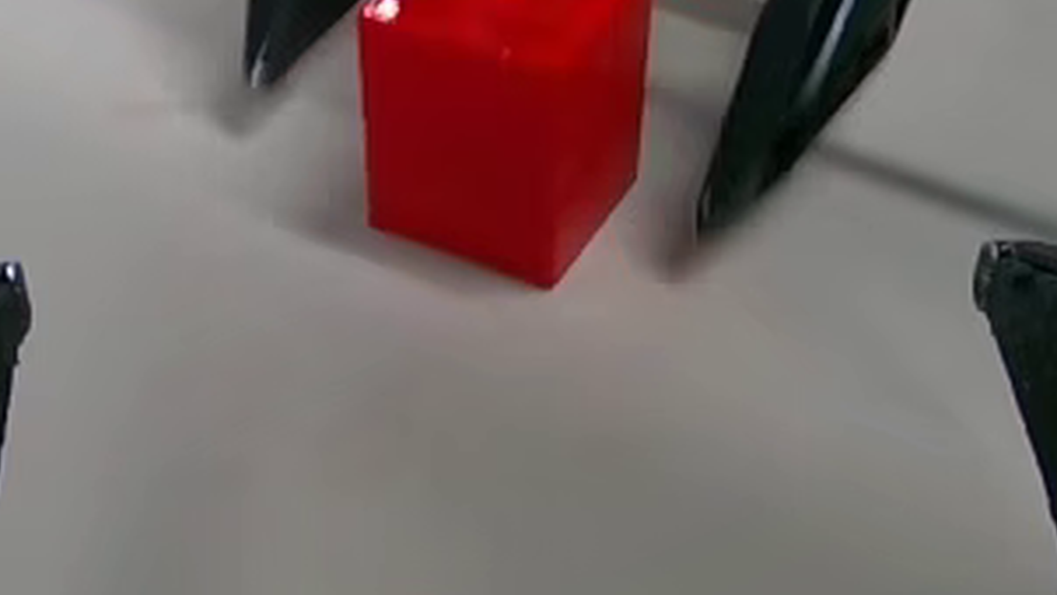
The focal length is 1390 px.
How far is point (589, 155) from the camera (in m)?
0.19
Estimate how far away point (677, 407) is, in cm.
17.5
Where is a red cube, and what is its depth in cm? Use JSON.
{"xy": [505, 43], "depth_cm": 17.5}
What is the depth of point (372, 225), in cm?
20.5
